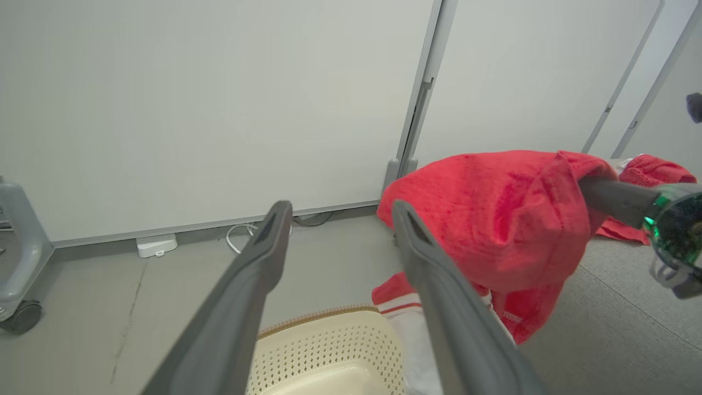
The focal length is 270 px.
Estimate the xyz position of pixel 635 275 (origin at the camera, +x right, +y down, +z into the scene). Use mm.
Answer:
(383, 116, 342)

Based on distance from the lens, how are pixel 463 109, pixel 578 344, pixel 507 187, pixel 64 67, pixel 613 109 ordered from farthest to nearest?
pixel 613 109, pixel 463 109, pixel 64 67, pixel 578 344, pixel 507 187

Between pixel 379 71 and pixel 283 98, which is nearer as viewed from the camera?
pixel 283 98

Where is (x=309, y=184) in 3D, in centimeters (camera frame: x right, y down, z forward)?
(-12.4, -1.5, 80.2)

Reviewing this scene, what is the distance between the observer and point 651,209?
13.6 centimetres

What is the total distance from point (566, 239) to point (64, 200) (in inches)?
33.96

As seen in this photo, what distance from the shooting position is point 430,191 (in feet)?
0.586

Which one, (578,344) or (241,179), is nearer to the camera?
(578,344)

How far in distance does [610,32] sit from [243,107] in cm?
132.9

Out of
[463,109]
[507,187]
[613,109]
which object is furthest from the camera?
[613,109]

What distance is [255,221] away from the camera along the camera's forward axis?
0.786m

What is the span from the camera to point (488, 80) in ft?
2.826

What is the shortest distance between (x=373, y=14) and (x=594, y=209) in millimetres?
649

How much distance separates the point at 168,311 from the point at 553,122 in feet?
4.784

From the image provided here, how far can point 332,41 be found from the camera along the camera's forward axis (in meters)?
0.627

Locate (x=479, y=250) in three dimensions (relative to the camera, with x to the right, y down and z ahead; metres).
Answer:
(0.071, 0.034, 0.149)

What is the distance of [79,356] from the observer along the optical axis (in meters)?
0.466

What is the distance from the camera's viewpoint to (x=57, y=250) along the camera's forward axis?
2.169ft

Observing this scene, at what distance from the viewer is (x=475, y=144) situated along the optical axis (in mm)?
989

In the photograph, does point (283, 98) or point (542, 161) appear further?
point (283, 98)

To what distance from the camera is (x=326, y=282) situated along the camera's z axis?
70.7cm

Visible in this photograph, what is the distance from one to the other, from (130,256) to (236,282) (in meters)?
0.840

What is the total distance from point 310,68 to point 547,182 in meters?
0.601
